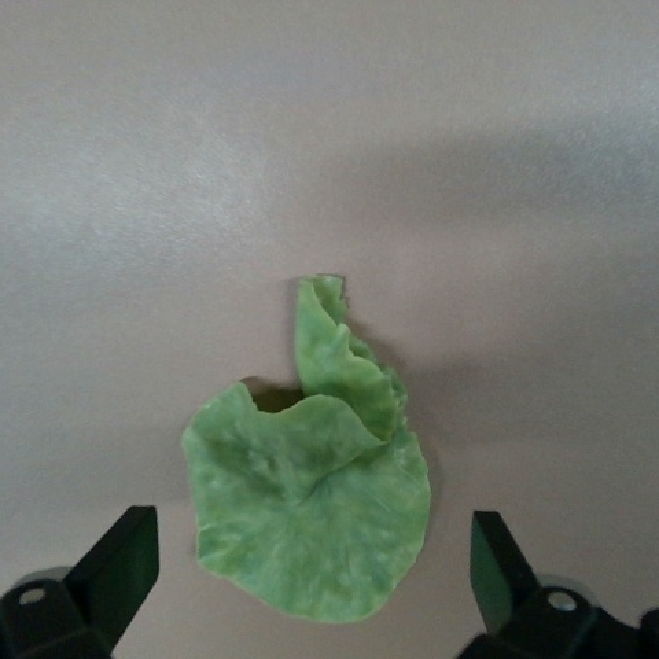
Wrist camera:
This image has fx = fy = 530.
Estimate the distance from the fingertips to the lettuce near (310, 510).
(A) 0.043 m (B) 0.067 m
B

